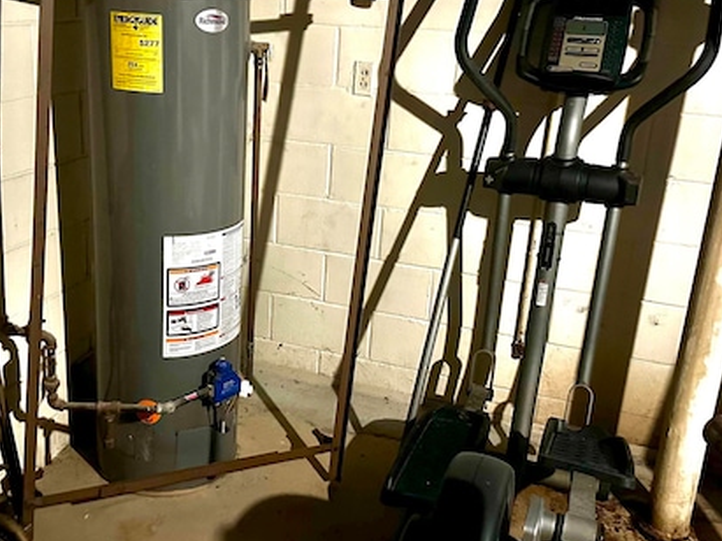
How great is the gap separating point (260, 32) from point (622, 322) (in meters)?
1.39

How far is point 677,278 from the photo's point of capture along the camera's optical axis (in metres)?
2.20

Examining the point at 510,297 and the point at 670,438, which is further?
the point at 510,297

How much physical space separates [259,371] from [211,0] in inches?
55.7

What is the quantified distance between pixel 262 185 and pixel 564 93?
1015 mm

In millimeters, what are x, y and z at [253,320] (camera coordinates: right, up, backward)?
(-366, -170, -2551)

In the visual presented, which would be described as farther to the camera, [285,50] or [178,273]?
[285,50]

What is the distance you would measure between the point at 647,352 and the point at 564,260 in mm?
354

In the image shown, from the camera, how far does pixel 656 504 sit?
2037 millimetres

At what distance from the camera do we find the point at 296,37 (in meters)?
2.27

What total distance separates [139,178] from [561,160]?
1017 millimetres

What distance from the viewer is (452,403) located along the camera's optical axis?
250cm

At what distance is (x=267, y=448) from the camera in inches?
90.5

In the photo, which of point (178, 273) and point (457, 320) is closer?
point (178, 273)

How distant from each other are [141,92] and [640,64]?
114 cm

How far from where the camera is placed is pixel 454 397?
250cm

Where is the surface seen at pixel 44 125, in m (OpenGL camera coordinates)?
(-0.65, 0.30, -1.49)

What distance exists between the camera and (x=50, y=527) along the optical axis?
1.87 m

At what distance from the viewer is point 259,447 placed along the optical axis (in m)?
2.30

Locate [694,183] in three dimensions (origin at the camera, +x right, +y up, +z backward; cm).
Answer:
(89, 24, -211)

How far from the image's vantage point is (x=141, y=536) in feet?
6.18
